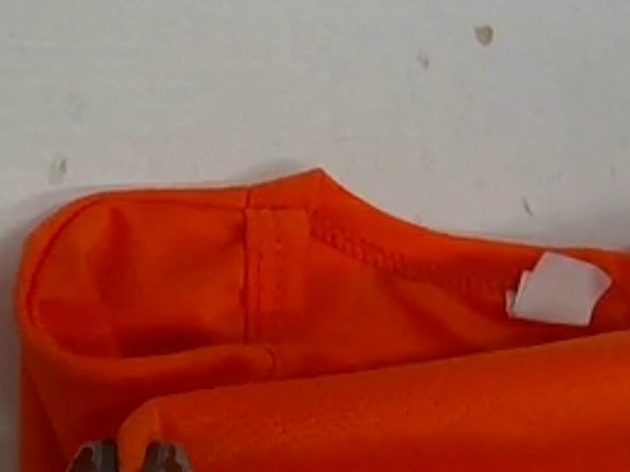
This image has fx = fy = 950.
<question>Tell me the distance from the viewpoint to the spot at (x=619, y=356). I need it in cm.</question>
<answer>19.0 cm</answer>
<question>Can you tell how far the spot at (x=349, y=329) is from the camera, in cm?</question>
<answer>21.3 cm</answer>
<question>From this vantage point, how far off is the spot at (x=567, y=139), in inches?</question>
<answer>10.9 in</answer>
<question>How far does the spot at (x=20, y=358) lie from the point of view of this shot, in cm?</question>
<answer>17.2 cm</answer>
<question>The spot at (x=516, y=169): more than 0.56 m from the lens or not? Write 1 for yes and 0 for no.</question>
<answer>0</answer>
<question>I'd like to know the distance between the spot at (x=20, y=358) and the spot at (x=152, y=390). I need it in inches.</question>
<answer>1.0 in</answer>
